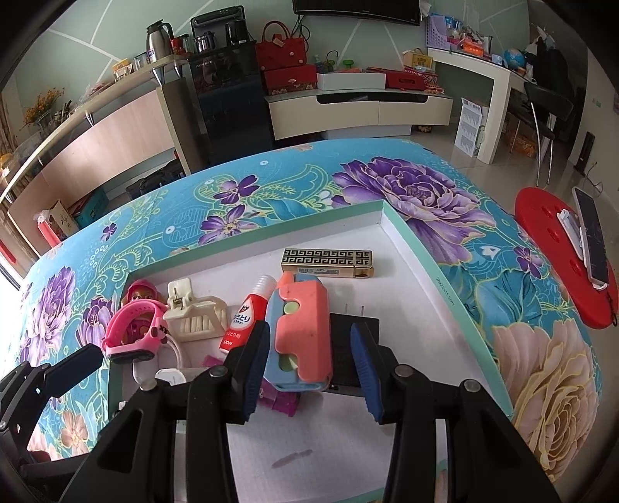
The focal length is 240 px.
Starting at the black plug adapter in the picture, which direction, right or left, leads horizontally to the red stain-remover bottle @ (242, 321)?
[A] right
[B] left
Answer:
B
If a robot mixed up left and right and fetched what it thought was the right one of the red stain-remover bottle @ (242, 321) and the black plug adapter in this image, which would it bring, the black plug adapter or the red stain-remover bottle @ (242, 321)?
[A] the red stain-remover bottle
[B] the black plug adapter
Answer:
A
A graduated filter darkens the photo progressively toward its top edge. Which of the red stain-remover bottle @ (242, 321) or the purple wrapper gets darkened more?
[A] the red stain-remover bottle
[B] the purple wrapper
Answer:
A
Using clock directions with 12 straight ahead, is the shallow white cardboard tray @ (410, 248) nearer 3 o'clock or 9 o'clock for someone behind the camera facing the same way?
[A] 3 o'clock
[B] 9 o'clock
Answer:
A
